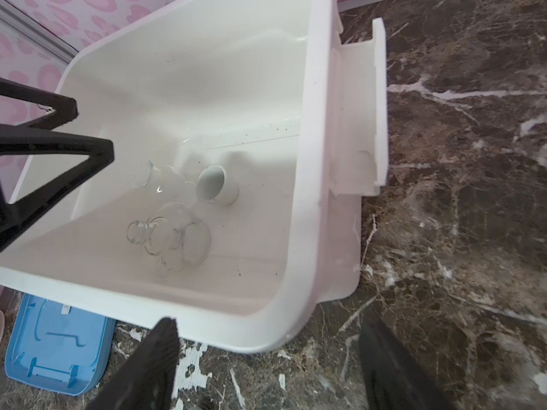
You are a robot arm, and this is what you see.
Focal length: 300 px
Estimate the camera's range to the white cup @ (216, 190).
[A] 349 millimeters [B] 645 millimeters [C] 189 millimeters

A

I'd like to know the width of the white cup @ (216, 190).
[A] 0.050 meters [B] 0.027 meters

A

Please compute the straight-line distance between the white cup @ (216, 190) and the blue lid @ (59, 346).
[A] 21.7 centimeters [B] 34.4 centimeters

B

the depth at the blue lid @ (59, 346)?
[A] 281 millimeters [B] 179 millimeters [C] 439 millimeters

C

